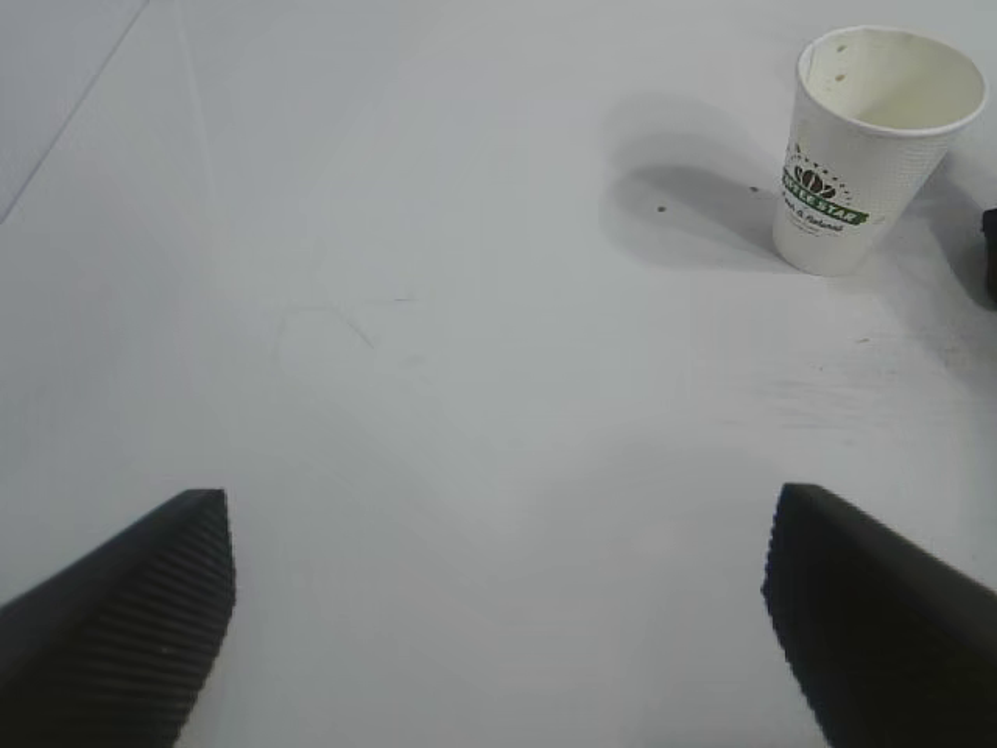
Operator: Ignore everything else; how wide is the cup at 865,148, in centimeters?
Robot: The cup at 865,148: about 8.0 centimeters.
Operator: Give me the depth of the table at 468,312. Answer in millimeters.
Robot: Depth: 455 millimeters.
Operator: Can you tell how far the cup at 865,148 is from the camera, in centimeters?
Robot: I'd say 37.8 centimeters.
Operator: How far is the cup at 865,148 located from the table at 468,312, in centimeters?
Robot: Roughly 21.7 centimeters in a straight line.
